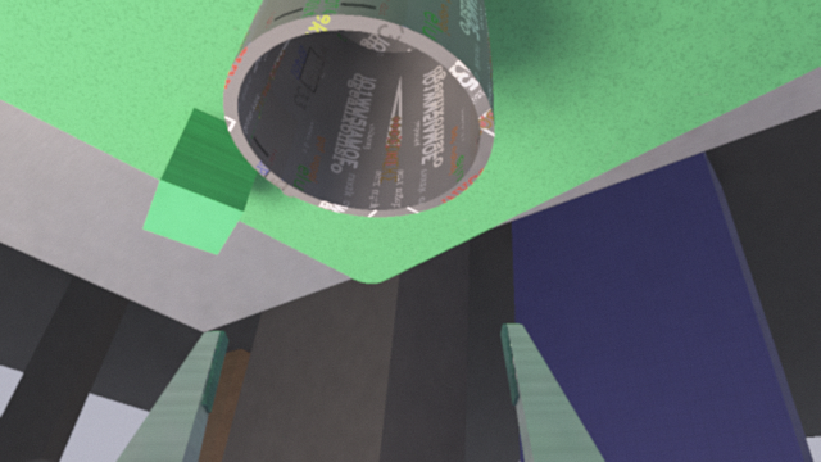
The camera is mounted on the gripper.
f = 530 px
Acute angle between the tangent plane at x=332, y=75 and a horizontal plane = 84°
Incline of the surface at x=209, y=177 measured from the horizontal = 90°
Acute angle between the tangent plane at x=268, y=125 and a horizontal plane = 89°
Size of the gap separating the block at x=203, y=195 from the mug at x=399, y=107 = 53 millimetres
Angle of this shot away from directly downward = 55°
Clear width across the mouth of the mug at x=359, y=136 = 79 millimetres
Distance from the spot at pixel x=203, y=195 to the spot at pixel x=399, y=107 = 118 millimetres
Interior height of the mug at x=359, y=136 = 91 millimetres
